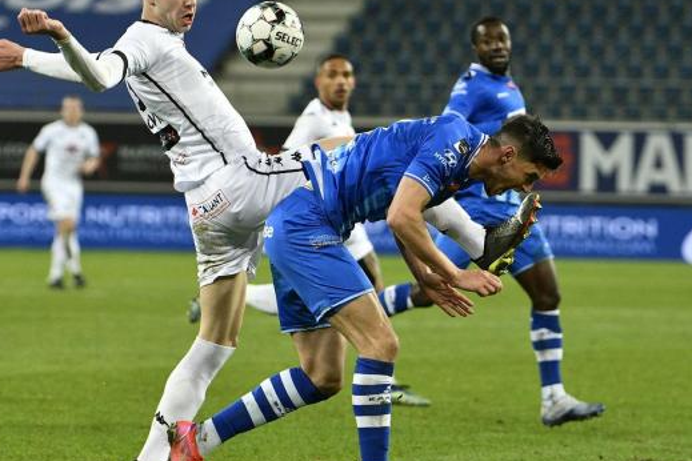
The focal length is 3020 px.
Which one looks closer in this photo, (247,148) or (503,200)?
(247,148)

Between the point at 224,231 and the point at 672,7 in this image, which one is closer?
the point at 224,231

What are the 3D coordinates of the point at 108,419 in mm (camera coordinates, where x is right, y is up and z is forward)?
(-1408, -1119, 17899)

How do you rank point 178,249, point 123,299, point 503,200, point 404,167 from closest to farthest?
1. point 404,167
2. point 503,200
3. point 123,299
4. point 178,249

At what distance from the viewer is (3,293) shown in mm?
35100

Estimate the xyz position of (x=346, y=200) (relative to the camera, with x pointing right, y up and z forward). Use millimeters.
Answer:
(0, 125, 12594)

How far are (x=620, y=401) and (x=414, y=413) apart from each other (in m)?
1.81

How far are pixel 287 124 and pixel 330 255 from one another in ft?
128

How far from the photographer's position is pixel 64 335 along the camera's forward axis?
88.6 ft

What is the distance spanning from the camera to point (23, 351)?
24.5 meters

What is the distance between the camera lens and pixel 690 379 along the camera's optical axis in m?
22.5

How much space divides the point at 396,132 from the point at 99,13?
5387cm

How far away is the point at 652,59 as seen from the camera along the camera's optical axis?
191ft

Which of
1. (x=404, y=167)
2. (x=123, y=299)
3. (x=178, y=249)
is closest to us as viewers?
(x=404, y=167)

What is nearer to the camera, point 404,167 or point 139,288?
point 404,167

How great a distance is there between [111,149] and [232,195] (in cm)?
3863

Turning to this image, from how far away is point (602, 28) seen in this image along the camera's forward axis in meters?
59.6

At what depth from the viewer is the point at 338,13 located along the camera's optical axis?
208 ft

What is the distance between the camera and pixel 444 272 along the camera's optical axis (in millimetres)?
11964

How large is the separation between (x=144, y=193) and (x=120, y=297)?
16.9 metres

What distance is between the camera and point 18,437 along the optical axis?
16.3 metres

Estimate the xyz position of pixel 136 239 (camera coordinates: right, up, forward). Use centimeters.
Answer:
(-361, -15, 5210)

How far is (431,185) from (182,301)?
22.3 meters
